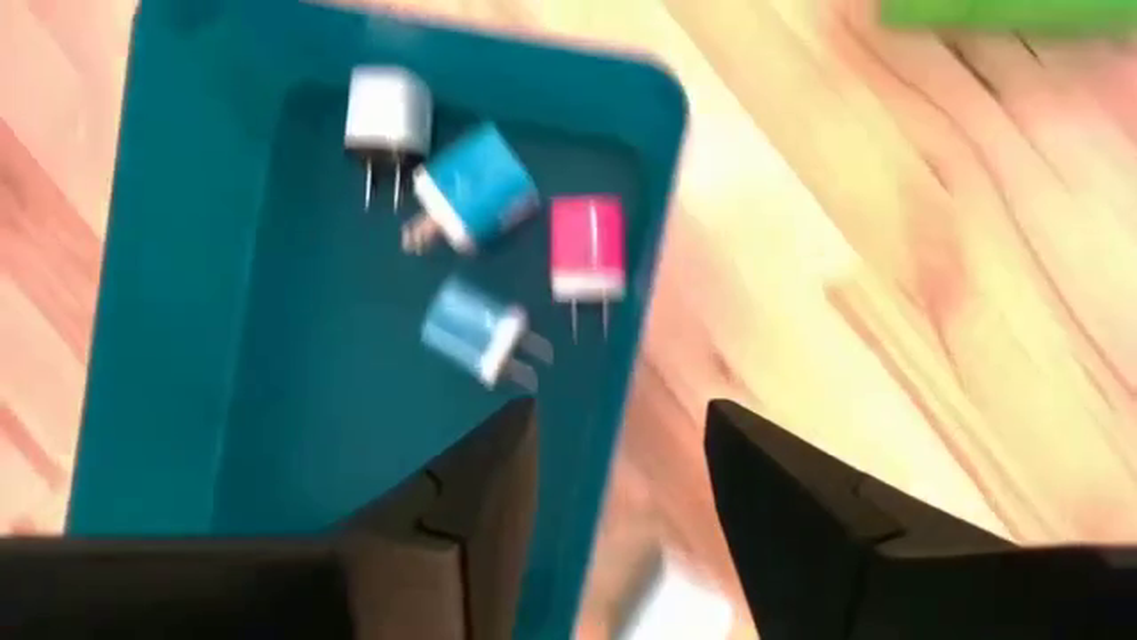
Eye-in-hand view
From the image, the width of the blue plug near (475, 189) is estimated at 3.7 cm.
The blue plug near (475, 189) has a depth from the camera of 21.7 cm.
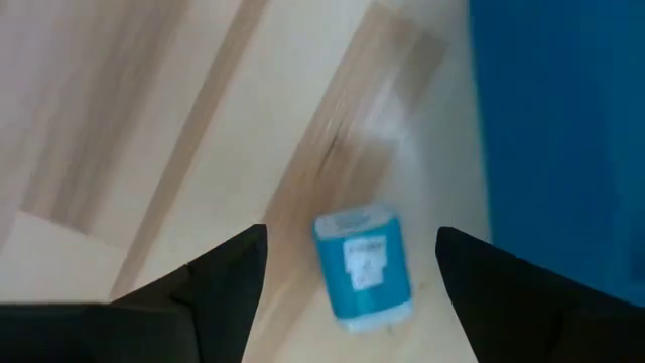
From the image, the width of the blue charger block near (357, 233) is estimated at 3.0 cm.
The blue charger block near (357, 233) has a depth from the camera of 11.7 cm.
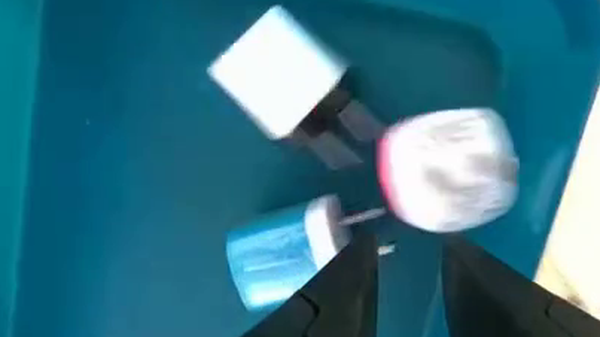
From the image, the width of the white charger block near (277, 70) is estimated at 2.9 cm.
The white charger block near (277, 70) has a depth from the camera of 13.7 cm.
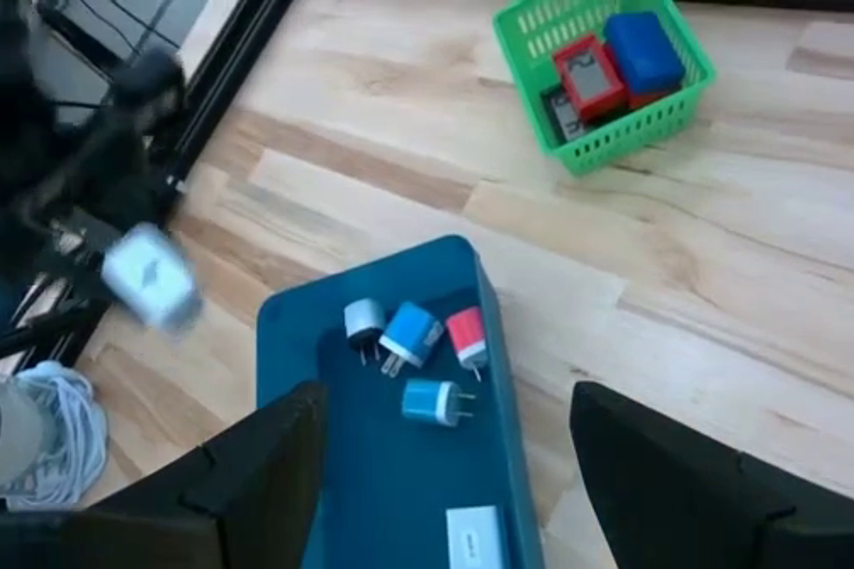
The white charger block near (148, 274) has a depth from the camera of 25.1 cm.
